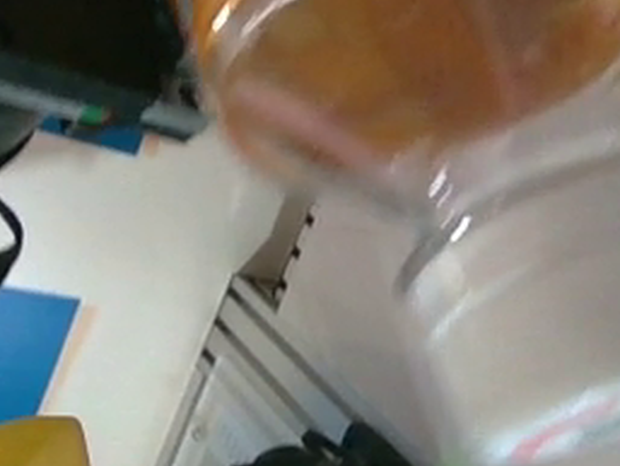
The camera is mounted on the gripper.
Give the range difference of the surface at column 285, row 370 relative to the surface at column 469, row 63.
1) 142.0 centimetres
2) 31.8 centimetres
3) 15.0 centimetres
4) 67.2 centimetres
4) 67.2 centimetres
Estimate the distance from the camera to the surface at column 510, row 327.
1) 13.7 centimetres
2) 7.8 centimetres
2) 7.8 centimetres
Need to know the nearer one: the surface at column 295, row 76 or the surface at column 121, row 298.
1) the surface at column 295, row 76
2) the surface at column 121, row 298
1) the surface at column 295, row 76
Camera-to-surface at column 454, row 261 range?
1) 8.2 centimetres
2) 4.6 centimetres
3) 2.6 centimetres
1) 8.2 centimetres
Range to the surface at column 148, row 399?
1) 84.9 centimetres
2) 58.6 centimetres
1) 84.9 centimetres
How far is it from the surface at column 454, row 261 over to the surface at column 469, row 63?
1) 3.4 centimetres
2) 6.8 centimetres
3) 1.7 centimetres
3) 1.7 centimetres
